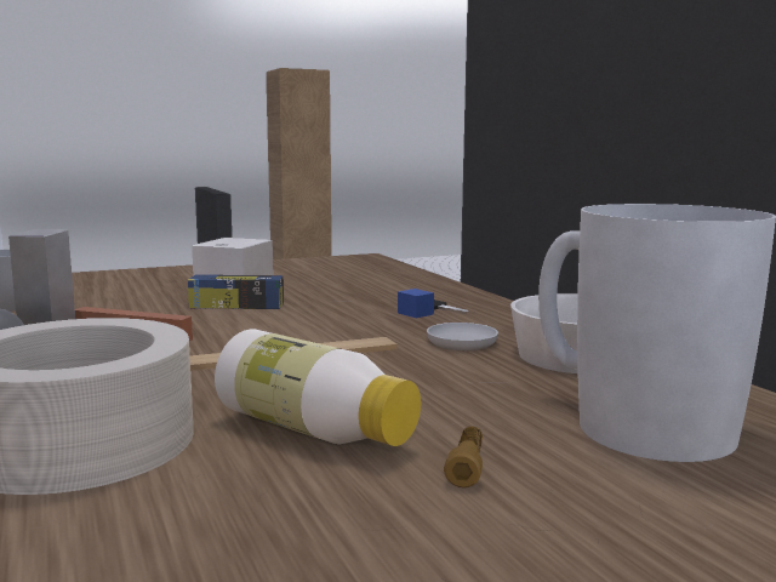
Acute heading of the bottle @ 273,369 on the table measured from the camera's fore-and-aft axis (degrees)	53
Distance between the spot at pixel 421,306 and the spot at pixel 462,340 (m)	0.103
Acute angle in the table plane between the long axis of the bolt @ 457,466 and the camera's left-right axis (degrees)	77
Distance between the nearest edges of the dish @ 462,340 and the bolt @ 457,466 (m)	0.163
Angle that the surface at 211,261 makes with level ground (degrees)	90
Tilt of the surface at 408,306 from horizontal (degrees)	90
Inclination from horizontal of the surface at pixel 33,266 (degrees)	90
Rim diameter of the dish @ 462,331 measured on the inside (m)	0.048
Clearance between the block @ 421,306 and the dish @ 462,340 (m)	0.054
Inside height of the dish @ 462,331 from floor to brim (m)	0.006
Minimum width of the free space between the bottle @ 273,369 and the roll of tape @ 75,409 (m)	0.012
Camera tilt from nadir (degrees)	78
